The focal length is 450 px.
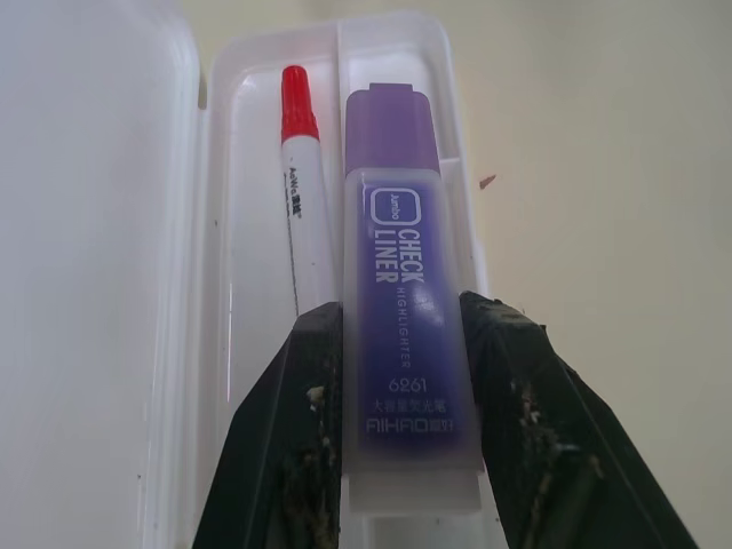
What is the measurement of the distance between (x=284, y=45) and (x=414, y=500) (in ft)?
0.573

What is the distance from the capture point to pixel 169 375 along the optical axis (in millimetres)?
145

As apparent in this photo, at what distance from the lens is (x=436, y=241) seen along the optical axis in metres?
0.097

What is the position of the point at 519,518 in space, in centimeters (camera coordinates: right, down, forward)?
(2.2, 3.5, 6.6)

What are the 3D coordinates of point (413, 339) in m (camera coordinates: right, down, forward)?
(0.008, 0.011, 0.083)

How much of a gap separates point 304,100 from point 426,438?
0.441 ft

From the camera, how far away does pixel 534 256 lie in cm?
15.1

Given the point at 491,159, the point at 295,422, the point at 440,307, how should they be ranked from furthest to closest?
1. the point at 491,159
2. the point at 440,307
3. the point at 295,422

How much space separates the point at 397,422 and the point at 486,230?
9.5 cm

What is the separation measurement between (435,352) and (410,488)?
23 millimetres

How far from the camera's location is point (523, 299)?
148 mm

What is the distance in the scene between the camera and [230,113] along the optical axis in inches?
6.89

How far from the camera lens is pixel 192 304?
0.510ft

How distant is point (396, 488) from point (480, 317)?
0.033 meters

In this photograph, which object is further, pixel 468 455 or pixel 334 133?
pixel 334 133

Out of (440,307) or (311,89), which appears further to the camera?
(311,89)

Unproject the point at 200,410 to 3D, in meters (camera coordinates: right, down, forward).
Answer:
(-0.051, 0.041, 0.141)

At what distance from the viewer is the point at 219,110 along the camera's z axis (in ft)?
0.568

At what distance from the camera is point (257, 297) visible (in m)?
0.155

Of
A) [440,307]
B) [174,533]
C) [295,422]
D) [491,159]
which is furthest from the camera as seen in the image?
[491,159]

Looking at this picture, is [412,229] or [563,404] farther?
[412,229]

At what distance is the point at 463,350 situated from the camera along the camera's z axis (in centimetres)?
8.5

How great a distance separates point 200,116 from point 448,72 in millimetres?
95
